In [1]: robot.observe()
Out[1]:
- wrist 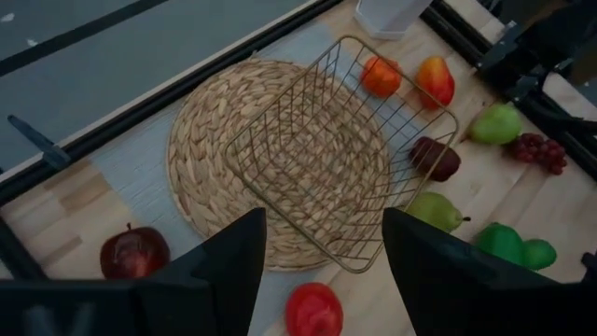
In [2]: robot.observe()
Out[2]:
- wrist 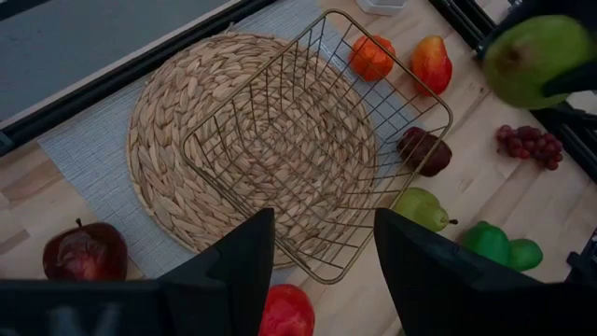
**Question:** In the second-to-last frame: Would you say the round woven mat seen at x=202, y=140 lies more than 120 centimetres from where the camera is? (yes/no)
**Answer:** no

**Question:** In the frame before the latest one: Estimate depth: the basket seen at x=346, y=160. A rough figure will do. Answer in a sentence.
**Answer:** The camera is separated from the basket seen at x=346, y=160 by 52 centimetres.

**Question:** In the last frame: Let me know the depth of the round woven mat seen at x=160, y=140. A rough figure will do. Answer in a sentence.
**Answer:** The round woven mat seen at x=160, y=140 lies at roughly 42 centimetres from the camera.

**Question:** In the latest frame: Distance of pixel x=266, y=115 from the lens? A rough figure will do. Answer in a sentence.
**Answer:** Measured from the camera, pixel x=266, y=115 is 47 centimetres away.

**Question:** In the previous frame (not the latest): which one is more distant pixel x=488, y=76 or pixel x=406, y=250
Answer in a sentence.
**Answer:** Of pixel x=488, y=76 and pixel x=406, y=250, the more remote from the camera is pixel x=488, y=76.

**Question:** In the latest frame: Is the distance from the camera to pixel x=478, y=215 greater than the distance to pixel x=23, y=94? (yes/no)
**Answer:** yes

